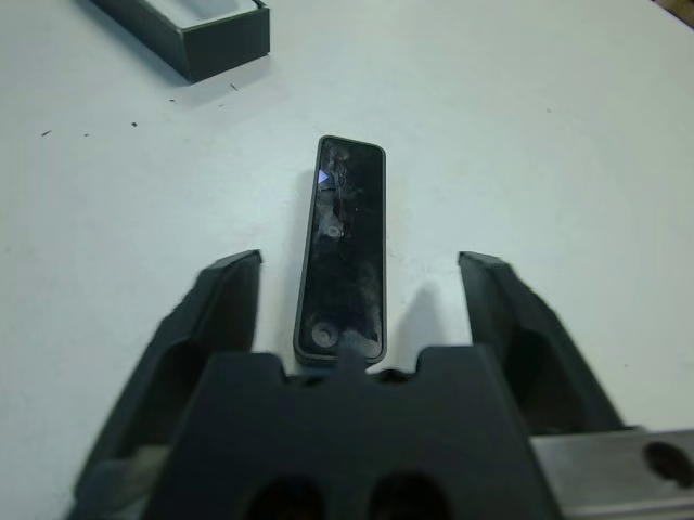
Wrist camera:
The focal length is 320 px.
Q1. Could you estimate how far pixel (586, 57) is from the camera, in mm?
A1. Roughly 253 mm.

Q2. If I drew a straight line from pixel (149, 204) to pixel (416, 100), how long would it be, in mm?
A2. Straight line: 151 mm.

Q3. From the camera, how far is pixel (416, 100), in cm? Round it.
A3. 19 cm from the camera.

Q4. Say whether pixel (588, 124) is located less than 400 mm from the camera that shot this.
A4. yes

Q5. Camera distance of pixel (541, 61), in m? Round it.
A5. I'd say 0.24 m.

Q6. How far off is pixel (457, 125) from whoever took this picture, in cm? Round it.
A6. It's about 18 cm away.

